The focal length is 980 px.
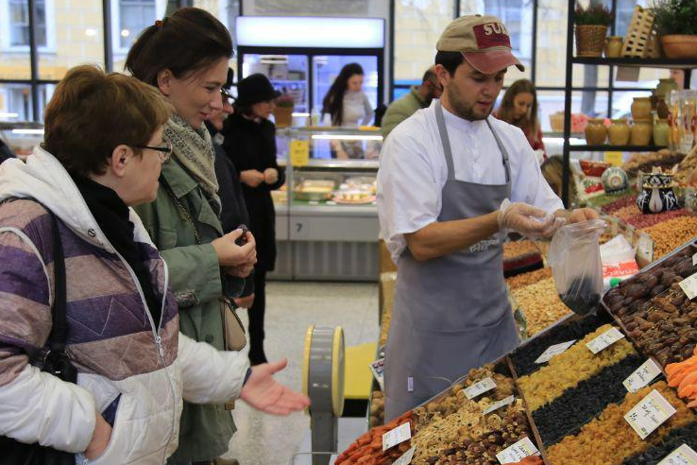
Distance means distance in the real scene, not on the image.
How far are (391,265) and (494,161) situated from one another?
3091mm

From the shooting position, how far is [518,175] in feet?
10.2

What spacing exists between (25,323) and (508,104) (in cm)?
492

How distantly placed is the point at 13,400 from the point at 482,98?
1.75 m

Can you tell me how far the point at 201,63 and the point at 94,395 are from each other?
882 mm

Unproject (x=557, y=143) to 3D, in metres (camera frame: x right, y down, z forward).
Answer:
(2.24, -0.95, 10.44)

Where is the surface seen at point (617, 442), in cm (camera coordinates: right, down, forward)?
(58, 45, 204)

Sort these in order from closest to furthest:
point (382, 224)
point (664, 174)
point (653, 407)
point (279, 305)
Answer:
1. point (653, 407)
2. point (382, 224)
3. point (664, 174)
4. point (279, 305)

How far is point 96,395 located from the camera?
1.71m

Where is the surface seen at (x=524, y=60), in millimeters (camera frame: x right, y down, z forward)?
(2561, -2481, 14250)

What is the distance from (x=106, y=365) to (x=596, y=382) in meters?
1.27

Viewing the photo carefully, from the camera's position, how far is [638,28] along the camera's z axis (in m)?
5.02

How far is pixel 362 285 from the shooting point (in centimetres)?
878

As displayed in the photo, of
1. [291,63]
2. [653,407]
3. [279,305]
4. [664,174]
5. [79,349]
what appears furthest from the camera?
[291,63]

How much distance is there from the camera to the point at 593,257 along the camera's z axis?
2.74 m

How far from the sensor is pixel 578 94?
1449 cm

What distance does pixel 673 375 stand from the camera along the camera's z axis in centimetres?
211

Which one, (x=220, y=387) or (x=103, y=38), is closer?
(x=220, y=387)

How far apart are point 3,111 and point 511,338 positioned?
13.0 metres

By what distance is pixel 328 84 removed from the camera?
13.5 metres

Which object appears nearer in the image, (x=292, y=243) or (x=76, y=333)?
(x=76, y=333)

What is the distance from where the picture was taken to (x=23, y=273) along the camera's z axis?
1614 millimetres

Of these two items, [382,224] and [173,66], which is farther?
[382,224]
